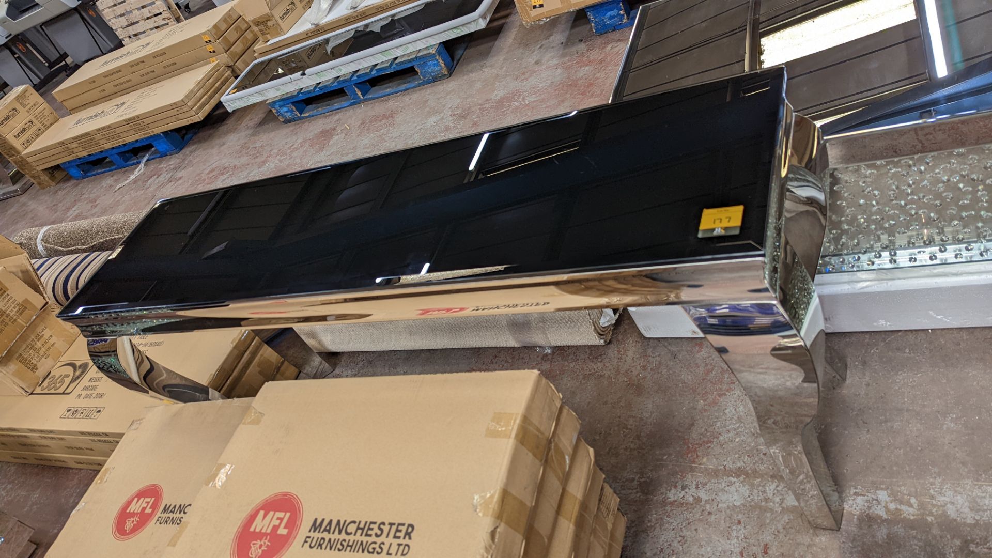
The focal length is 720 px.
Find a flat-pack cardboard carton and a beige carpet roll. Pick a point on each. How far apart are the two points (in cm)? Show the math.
Flat-pack cardboard carton: at (123, 114), depth ≈ 369.3 cm
Beige carpet roll: at (466, 330), depth ≈ 178.8 cm
Offset in the image plane ≈ 209.0 cm
Depth offset = 369.3 - 178.8 = 190.5 cm
Distance = sqrt(offset in the image plane^2 + depth offset^2) = sqrt(209.0^2 + 190.5^2) = 282.8 cm
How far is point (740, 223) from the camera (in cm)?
93.6
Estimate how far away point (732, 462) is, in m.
1.387
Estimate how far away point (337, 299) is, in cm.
120.0
